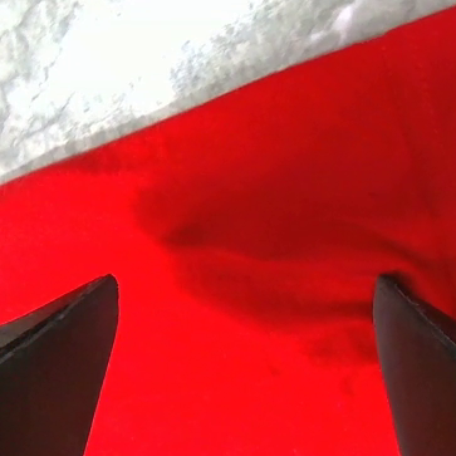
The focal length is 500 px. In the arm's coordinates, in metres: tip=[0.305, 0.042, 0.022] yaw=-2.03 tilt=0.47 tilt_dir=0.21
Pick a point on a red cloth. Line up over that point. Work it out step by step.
Red cloth: at (246, 219)
Spot straight below the gripper: (252, 274)
Gap right in the image ≈ -0.002 m
Gap up in the image ≈ 0.019 m
Image right, in the arm's axes = (cos(yaw), sin(yaw)) = (cos(-2.03), sin(-2.03)) = (-0.443, -0.896)
Image up, in the arm's axes = (-sin(yaw), cos(yaw)) = (0.896, -0.443)
Move = gap right × image right + gap up × image up = -0.002 × (-0.443, -0.896) + 0.019 × (0.896, -0.443) = (0.018, -0.007) m
Goal = tip + move = (0.305, 0.042) + (0.018, -0.007) = (0.323, 0.035) m
Distance to move = √(0.018² + (-0.007)²) = 0.019 m
Lined up to begin with (within 0.02 m)? 0.019 < 0.02, so yes
